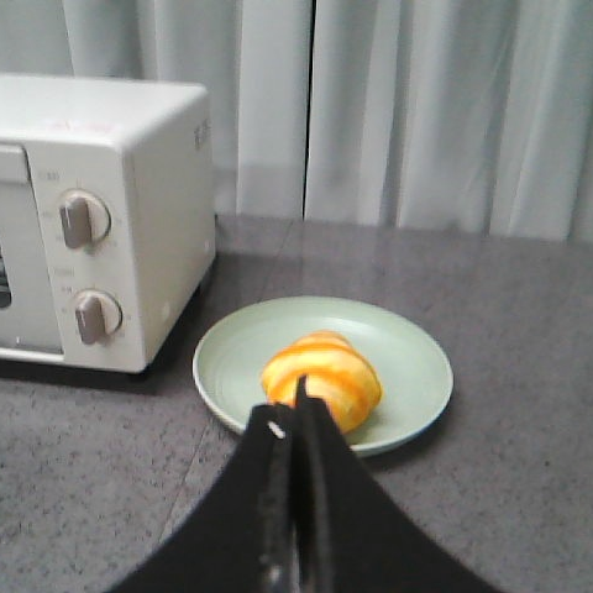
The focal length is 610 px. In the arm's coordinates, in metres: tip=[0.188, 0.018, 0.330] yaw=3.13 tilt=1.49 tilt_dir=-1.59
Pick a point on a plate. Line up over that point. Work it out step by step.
Plate: at (413, 358)
Where the gripper would land: below the picture
Offset right in the picture ~ 0.102 m
Offset up in the picture ~ 0.330 m
Picture right, in the arm's axes = (cos(yaw), sin(yaw)) = (cos(3.13), sin(3.13)) = (-1.000, 0.012)
Picture up, in the arm's axes = (-sin(yaw), cos(yaw)) = (-0.012, -1.000)
Move = offset right * picture right + offset up * picture up = 0.102 * (-1.000, 0.012) + 0.330 * (-0.012, -1.000) = (-0.106, -0.329) m
New position = tip + move = (0.188, 0.018) + (-0.106, -0.329) = (0.082, -0.311) m
Distance to move = sqrt((-0.106)**2 + (-0.329)**2) = 0.346 m
Lined up before moving (within 0.02 m)? 0.346 >= 0.02, so no
